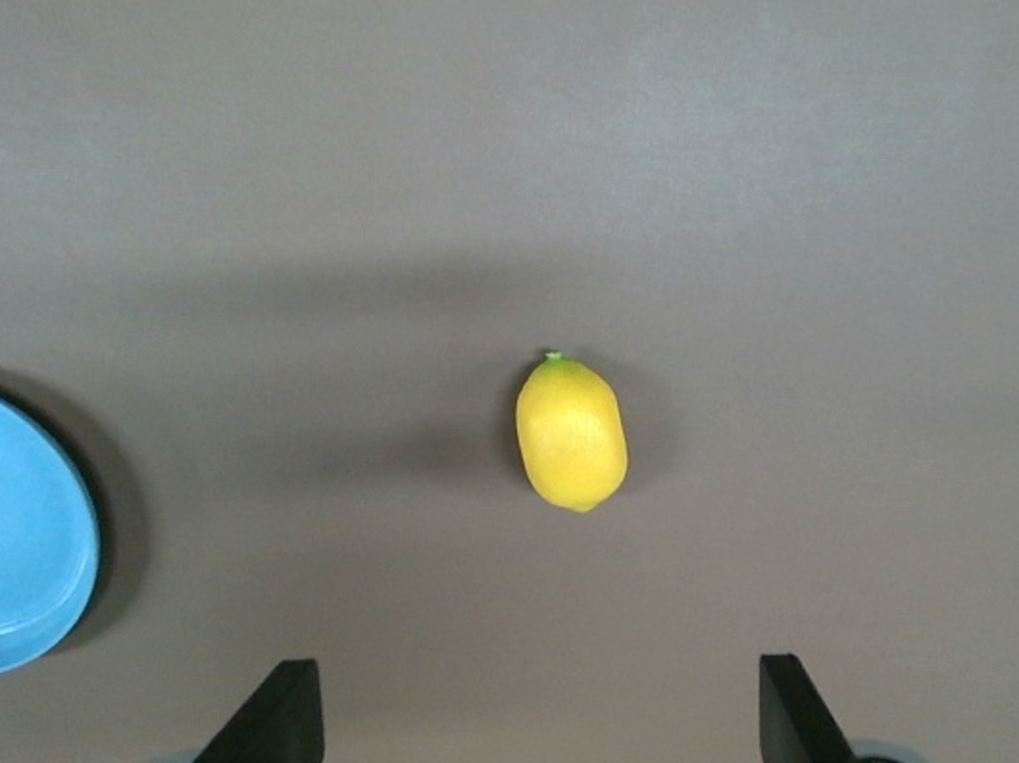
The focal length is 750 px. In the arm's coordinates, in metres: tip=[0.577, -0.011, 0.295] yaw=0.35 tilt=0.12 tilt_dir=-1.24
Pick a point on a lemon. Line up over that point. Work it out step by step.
Lemon: at (571, 435)
Spot straight below the gripper: (566, 395)
Error right in the picture ≈ 0.002 m
Error up in the picture ≈ -0.020 m
Picture right, in the arm's axes = (cos(yaw), sin(yaw)) = (cos(0.35), sin(0.35)) = (0.939, 0.343)
Picture up, in the arm's axes = (-sin(yaw), cos(yaw)) = (-0.343, 0.939)
Move = error right × picture right + error up × picture up = 0.002 × (0.939, 0.343) + (-0.020) × (-0.343, 0.939) = (0.009, -0.018) m
Target = tip + move = (0.577, -0.011) + (0.009, -0.018) = (0.586, -0.029) m
Length of the move = √(0.009² + (-0.018)²) = 0.02012 m
Lined up before moving (within 0.02 m)? 0.02012 ≥ 0.02, so no
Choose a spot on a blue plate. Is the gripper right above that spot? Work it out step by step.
Blue plate: at (33, 512)
Spot straight below the gripper: (566, 395)
Error right in the picture ≈ -0.335 m
Error up in the picture ≈ -0.077 m
Picture right, in the arm's axes = (cos(yaw), sin(yaw)) = (cos(0.35), sin(0.35)) = (0.939, 0.343)
Picture up, in the arm's axes = (-sin(yaw), cos(yaw)) = (-0.343, 0.939)
Move = error right × picture right + error up × picture up = -0.335 × (0.939, 0.343) + (-0.077) × (-0.343, 0.939) = (-0.288, -0.187) m
Target = tip + move = (0.577, -0.011) + (-0.288, -0.187) = (0.289, -0.198) m
Length of the move = √((-0.288)² + (-0.187)²) = 0.343 m
Lined up (within 0.02 m)? 0.343 ≥ 0.02, so no
